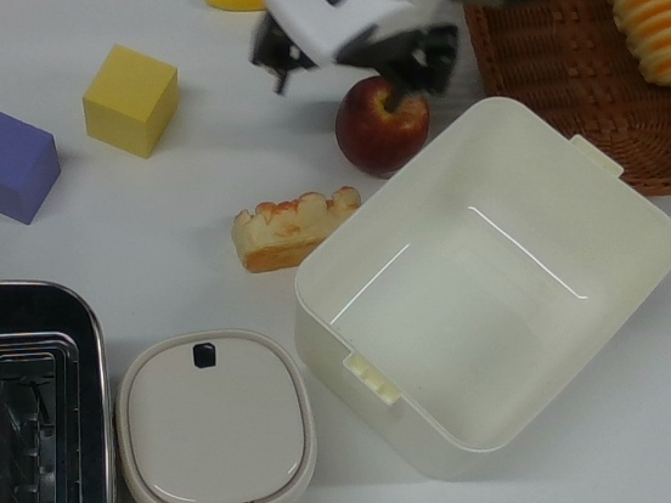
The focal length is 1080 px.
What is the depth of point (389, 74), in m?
0.810
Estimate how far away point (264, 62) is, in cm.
82.7
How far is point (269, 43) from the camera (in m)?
0.800
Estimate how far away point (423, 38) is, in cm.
78.9
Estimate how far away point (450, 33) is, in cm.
78.9
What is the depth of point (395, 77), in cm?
81.2
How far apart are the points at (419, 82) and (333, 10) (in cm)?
18.4
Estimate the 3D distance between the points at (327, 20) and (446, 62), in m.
0.156
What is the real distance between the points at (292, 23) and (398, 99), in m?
0.203
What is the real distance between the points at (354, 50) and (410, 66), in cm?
10.6
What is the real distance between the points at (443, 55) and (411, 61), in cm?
5.2
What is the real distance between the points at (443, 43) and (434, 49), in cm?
0.8
